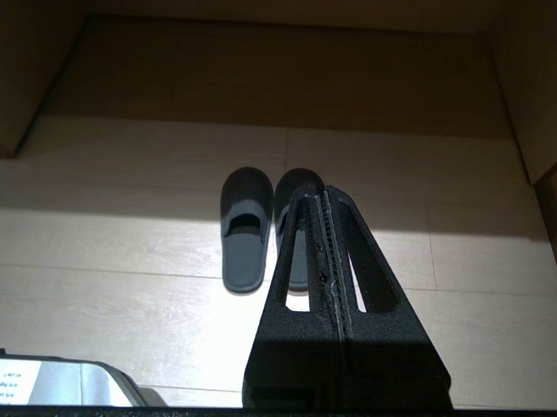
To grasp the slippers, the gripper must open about 9.8 centimetres.
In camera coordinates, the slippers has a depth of 75.7 centimetres.
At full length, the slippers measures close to 27.3 centimetres.
